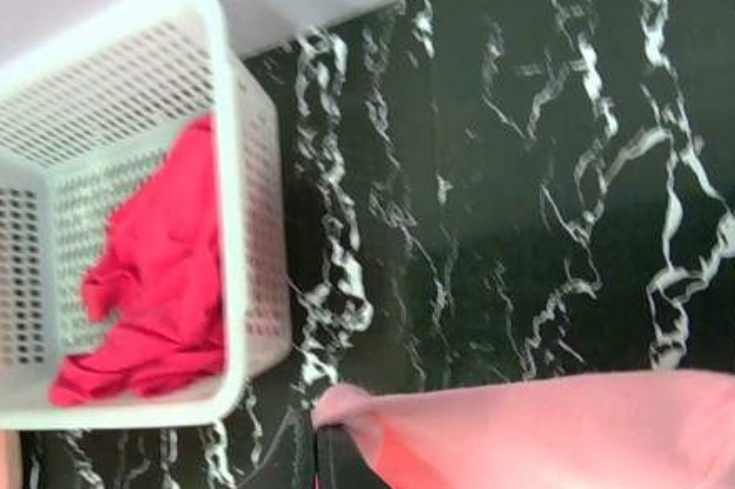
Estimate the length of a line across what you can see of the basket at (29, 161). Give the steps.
True span ~ 26.7 cm
Edges: (88, 23), (113, 426)
Span in the image = sqrt((113 - 88)**2 + (426 - 23)**2) = 404 px
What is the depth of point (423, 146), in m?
0.42
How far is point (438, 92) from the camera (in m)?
0.41
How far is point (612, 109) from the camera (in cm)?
35.5
